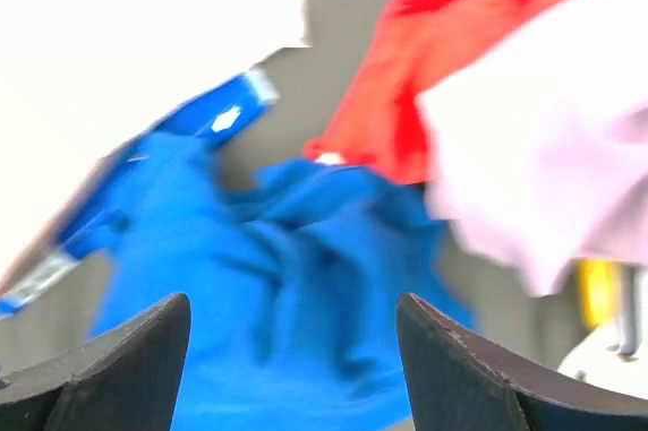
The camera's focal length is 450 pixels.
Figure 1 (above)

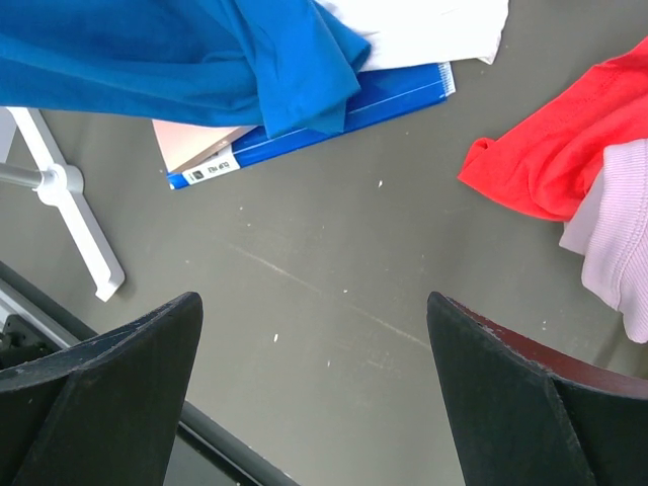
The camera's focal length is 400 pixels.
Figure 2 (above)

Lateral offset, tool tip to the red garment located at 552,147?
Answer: right: 182 millimetres
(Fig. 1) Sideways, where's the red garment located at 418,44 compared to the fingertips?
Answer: right: 72 millimetres
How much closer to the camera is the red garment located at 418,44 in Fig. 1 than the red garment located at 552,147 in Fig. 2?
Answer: 46 millimetres
